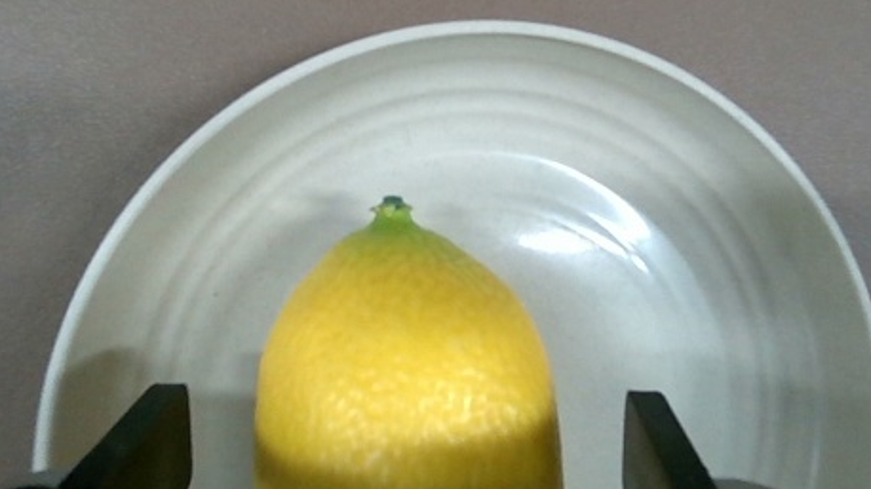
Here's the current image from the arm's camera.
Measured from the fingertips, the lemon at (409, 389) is 4.7 cm away.
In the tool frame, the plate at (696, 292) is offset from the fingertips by 7.1 cm to the right, 2.4 cm up and 2.2 cm forward.
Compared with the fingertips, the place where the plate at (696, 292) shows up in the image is higher.
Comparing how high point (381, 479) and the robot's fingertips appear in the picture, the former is lower.
